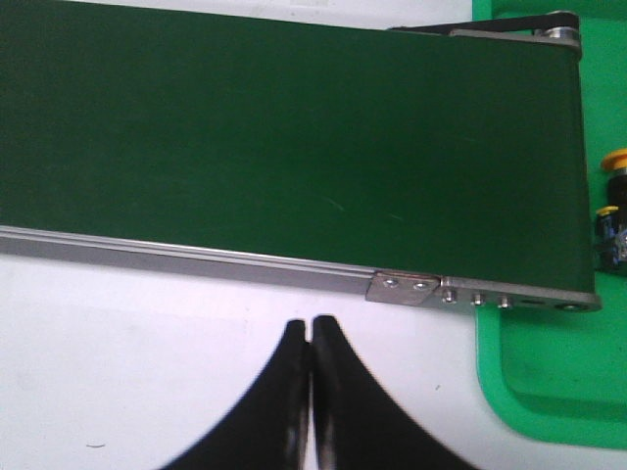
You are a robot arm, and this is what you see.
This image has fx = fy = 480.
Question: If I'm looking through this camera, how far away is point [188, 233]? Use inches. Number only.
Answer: 10.1

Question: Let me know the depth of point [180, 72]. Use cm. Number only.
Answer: 28.9

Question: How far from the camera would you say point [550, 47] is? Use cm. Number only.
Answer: 29.7

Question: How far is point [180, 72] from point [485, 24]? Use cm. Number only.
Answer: 19.7

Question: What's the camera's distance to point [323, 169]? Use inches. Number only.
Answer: 10.6

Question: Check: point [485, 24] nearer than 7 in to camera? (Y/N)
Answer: N

